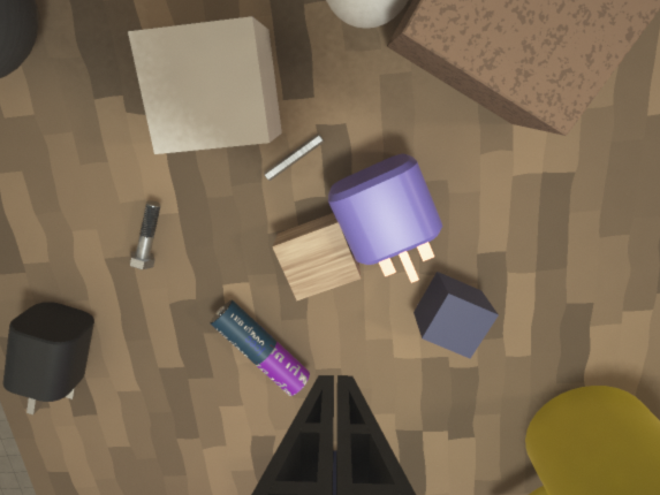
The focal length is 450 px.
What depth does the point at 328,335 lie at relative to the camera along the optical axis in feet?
0.889

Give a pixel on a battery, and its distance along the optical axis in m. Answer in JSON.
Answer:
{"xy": [260, 348], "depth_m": 0.255}

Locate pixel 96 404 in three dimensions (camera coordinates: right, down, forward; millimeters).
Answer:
(-153, 103, 293)

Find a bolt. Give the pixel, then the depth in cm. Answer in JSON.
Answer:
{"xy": [145, 238], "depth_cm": 24.2}

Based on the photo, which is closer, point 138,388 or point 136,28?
point 136,28

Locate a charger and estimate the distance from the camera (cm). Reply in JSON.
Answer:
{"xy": [386, 213], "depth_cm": 20.7}

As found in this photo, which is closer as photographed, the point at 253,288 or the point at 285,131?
the point at 285,131

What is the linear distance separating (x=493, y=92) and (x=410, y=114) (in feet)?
0.196

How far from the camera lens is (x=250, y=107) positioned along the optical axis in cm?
18.6

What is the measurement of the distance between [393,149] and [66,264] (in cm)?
19.9

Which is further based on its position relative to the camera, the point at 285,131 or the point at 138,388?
the point at 138,388

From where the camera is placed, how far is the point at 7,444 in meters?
1.223

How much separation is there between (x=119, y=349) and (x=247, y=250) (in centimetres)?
10.7

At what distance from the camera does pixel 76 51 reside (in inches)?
8.62

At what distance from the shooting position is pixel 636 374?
0.275 m

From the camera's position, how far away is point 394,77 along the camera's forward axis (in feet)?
0.724

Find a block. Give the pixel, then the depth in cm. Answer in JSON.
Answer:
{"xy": [316, 257], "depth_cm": 23.0}

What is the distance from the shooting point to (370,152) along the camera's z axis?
9.19 inches

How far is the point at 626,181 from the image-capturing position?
23.6 centimetres

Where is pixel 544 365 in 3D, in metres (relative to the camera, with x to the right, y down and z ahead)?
(0.129, 0.071, 0.275)

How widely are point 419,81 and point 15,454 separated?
4.962 feet
